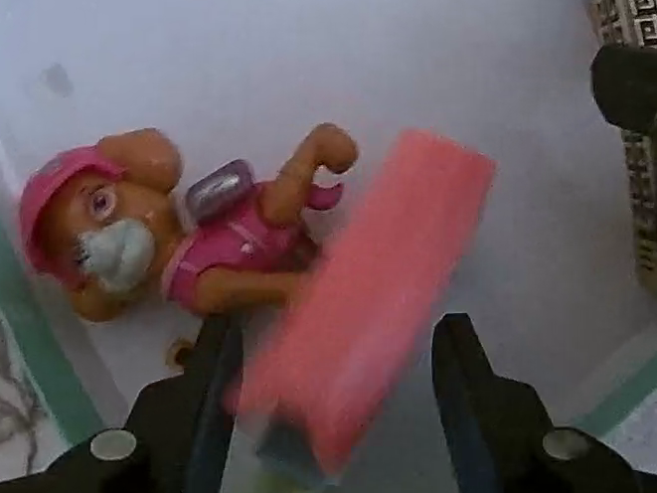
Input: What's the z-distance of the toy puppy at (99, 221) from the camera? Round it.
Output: It's roughly 13 centimetres from the lens.
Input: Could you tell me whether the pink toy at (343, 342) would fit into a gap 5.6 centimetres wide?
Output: yes
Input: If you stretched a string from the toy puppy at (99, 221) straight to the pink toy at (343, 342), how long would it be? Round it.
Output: Approximately 6 centimetres.
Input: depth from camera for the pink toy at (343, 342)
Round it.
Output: The pink toy at (343, 342) sits about 11 centimetres away.
